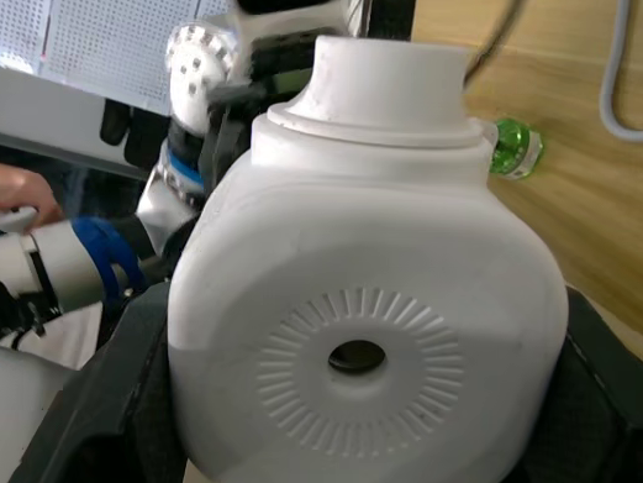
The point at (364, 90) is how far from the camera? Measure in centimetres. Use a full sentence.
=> The distance between the camera and the point at (364, 90) comes out to 6.4 centimetres.
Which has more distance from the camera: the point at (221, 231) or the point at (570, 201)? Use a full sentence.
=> Checking the point at (570, 201) against the point at (221, 231), the farther from the camera turns out to be the point at (570, 201).
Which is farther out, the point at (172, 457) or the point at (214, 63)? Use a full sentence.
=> Comparing how far the point at (172, 457) and the point at (214, 63) are from the camera, the farther is the point at (214, 63).
